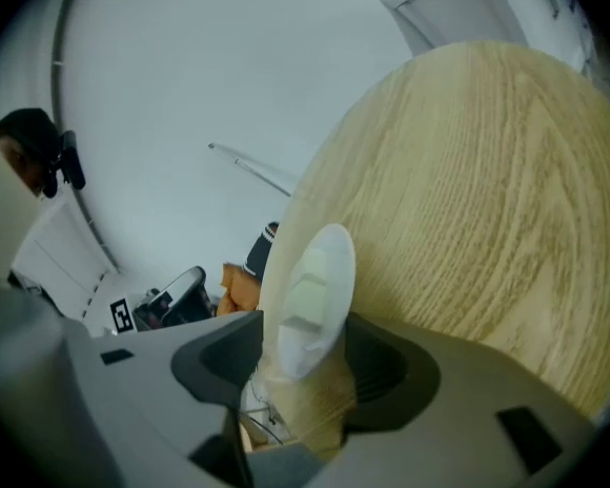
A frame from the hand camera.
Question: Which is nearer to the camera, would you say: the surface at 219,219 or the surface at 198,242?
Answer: The surface at 219,219.

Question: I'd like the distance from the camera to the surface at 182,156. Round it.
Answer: Approx. 68 cm.

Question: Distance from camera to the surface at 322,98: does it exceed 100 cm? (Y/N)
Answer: N.

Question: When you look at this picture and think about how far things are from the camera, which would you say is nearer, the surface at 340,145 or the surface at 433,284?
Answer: The surface at 433,284.

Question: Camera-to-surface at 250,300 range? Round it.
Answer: Approx. 143 cm.

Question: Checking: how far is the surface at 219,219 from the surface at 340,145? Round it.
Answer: Approx. 100 cm.

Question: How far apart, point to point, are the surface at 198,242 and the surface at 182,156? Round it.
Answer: Approx. 75 cm.

